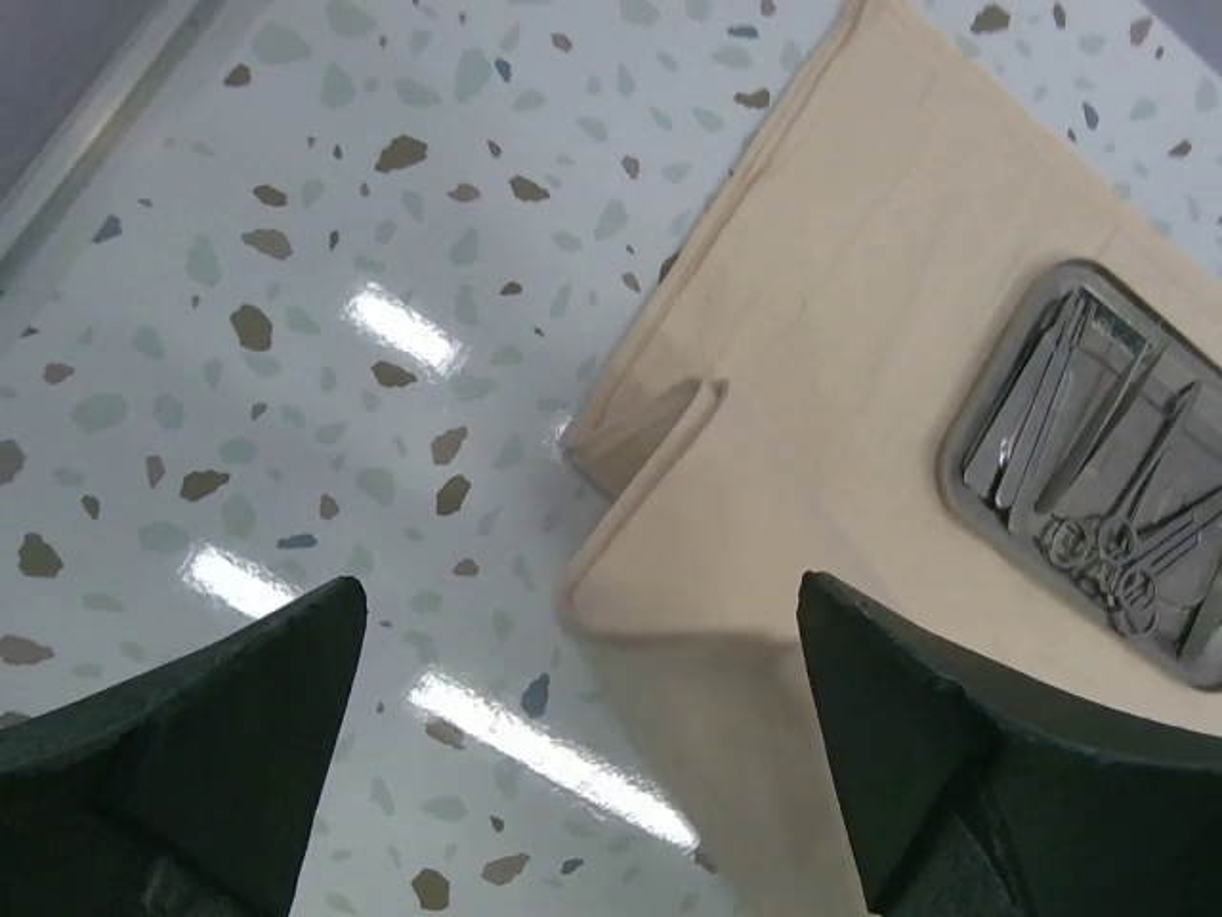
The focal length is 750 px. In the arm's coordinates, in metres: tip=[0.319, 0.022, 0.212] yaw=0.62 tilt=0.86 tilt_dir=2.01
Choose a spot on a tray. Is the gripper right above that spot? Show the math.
Tray: at (1156, 600)
Spot straight below the gripper: (507, 517)
Gap right in the image ≈ 0.374 m
Gap up in the image ≈ -0.053 m
Image right, in the arm's axes = (cos(yaw), sin(yaw)) = (cos(0.62), sin(0.62)) = (0.814, 0.581)
Image up, in the arm's axes = (-sin(yaw), cos(yaw)) = (-0.581, 0.814)
Move = gap right * image right + gap up * image up = 0.374 * (0.814, 0.581) + (-0.053) * (-0.581, 0.814) = (0.335, 0.174) m
Target = tip + move = (0.319, 0.022) + (0.335, 0.174) = (0.654, 0.196) m
Distance to move = sqrt(0.335^2 + 0.174^2) = 0.377 m
Lined up (within 0.02 m)? 0.377 >= 0.02, so no
